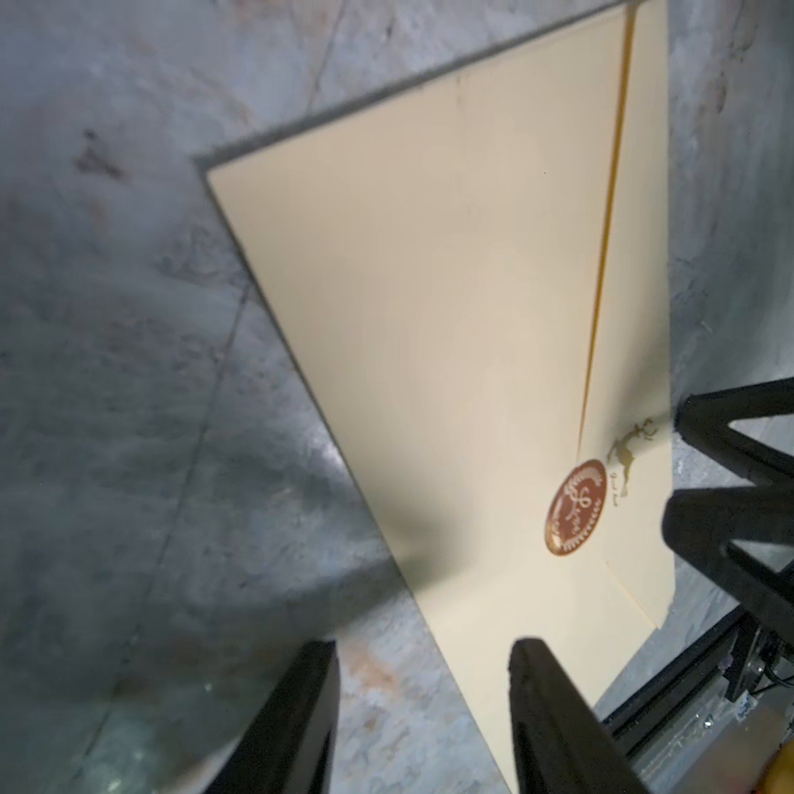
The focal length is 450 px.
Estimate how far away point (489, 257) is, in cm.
9.4
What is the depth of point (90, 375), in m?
0.06
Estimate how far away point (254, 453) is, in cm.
7.7
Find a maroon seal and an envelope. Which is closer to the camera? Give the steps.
Maroon seal: at (573, 514), depth ≈ 14.2 cm
Envelope: at (450, 229), depth ≈ 8.7 cm
Depths: 8.7 < 14.2
Closer to the camera: envelope
